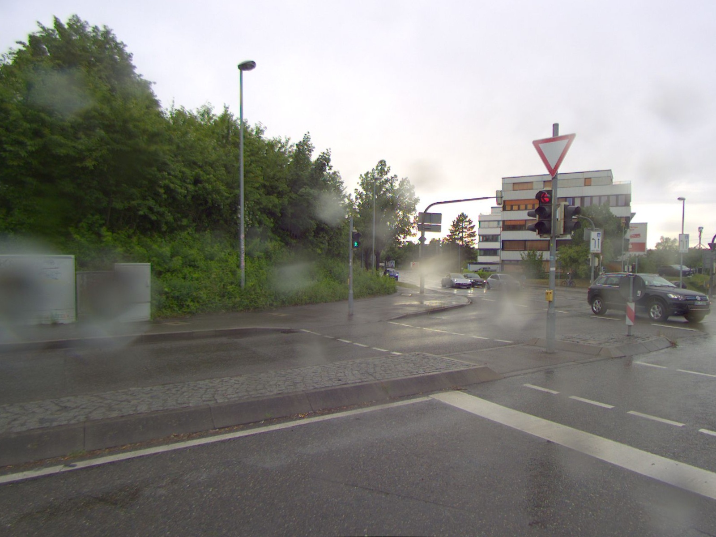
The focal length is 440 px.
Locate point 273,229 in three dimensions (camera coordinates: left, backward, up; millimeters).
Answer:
(4261, -22663, 1893)

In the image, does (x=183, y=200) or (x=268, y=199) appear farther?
(x=268, y=199)

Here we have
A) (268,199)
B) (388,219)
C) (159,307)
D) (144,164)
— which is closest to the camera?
(159,307)

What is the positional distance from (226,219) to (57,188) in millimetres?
6824

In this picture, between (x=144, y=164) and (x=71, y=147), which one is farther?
(x=144, y=164)

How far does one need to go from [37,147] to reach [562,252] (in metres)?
56.9

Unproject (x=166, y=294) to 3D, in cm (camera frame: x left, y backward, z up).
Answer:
(547, -1305, -72)

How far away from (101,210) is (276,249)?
722cm

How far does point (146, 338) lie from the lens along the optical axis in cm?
951

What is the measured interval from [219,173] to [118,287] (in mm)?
8048

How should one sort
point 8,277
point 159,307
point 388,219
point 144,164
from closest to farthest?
point 8,277, point 159,307, point 144,164, point 388,219

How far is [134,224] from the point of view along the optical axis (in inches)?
648

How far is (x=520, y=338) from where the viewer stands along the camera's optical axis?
972 cm

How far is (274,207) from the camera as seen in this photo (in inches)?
843

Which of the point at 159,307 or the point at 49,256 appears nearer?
the point at 49,256

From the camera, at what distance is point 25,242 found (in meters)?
12.4

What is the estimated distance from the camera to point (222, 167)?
19666 mm

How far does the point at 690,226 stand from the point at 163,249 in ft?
129

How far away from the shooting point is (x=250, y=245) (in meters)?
18.8

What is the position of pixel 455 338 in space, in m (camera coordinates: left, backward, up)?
(-2.21, -9.81, -1.52)

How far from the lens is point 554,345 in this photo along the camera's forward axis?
8580mm

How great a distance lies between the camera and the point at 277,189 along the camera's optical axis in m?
22.3

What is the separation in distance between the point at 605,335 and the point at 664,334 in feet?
4.73
